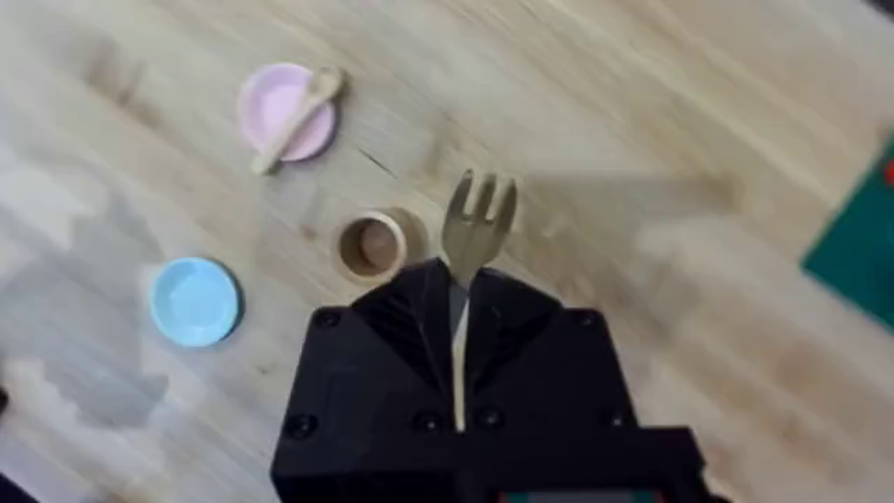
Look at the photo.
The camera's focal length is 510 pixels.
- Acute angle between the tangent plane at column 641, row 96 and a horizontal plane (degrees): 0°
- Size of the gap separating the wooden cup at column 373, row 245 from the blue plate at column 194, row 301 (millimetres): 111 millimeters
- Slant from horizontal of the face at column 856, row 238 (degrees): 1°
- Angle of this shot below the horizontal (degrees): 82°
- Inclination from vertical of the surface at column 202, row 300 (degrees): 89°
